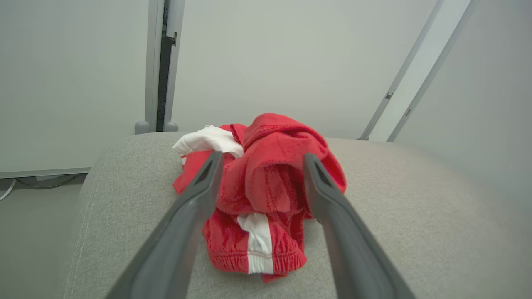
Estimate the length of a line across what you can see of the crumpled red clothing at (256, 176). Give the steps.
True size: about 14.5 cm
Edges: (231, 124), (301, 266)
Apparent size = sqrt((301 - 231)^2 + (266 - 124)^2) = 158 px
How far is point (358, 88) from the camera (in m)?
0.92
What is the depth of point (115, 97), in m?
0.53
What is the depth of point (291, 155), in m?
0.12
